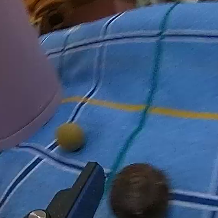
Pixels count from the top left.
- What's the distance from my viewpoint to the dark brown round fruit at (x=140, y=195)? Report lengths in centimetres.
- I'd estimate 14.1 centimetres.
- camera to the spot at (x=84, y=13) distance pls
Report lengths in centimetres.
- Roughly 370.3 centimetres from the viewpoint.
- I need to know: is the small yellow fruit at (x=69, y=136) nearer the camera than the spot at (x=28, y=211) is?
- no
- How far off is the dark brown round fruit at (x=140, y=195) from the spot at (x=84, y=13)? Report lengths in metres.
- It's about 3.896 metres.
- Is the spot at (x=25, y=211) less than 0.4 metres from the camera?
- yes
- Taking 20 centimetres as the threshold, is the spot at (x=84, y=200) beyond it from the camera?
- no
